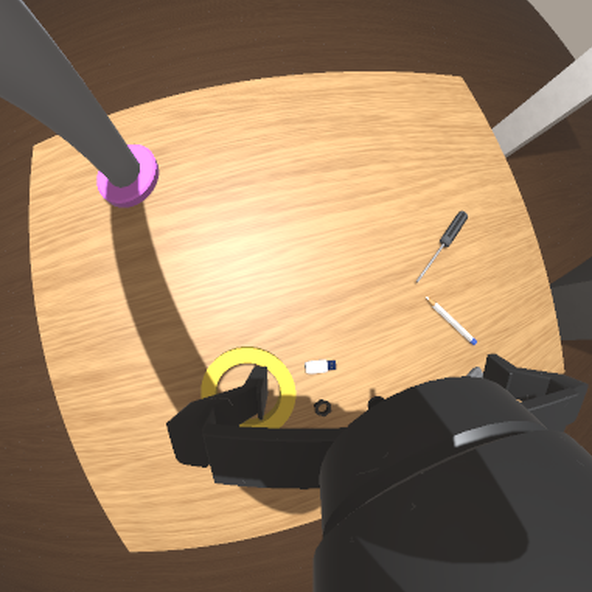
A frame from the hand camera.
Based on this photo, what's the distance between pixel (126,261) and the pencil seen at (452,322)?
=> 0.454 meters
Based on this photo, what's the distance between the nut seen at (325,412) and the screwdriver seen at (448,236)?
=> 0.298 meters
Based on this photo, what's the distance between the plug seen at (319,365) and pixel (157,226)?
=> 0.271 meters
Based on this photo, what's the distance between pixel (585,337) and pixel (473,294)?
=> 1.401 meters
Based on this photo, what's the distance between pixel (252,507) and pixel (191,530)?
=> 0.101 meters
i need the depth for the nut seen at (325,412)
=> 0.371 meters
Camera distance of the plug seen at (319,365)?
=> 0.372 meters
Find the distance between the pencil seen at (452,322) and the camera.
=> 0.405 meters
